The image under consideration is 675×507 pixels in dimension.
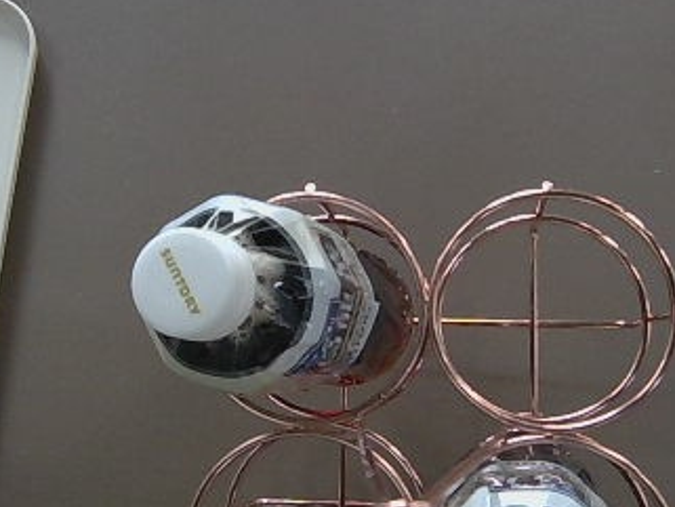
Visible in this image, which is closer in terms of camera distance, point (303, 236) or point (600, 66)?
point (303, 236)

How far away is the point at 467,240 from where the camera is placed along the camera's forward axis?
51.5 cm

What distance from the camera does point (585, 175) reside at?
0.52 metres

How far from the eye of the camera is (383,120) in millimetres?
536

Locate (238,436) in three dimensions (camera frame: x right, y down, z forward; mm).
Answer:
(-51, 94, 497)

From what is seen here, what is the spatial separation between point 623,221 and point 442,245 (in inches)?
3.73

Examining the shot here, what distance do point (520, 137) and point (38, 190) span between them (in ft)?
0.86

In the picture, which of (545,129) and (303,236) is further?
(545,129)

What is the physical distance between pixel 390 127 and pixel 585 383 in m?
0.17

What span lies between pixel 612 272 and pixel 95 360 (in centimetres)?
27.3

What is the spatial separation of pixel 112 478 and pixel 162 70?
8.84 inches

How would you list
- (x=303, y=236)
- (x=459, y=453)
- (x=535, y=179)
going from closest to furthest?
(x=303, y=236), (x=459, y=453), (x=535, y=179)

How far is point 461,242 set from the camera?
1.690ft

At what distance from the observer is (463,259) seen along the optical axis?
1.688ft

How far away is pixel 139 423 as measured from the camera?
19.68 inches

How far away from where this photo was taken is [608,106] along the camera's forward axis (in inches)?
20.97

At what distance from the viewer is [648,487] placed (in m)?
0.48

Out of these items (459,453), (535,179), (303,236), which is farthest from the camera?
(535,179)

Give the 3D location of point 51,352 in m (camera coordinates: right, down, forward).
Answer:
(-0.150, 0.052, 0.511)

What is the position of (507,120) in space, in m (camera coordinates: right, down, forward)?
(0.092, -0.072, 0.533)

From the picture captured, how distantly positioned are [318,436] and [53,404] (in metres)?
0.14

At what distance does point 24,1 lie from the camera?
563 mm

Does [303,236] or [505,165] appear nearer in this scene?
[303,236]
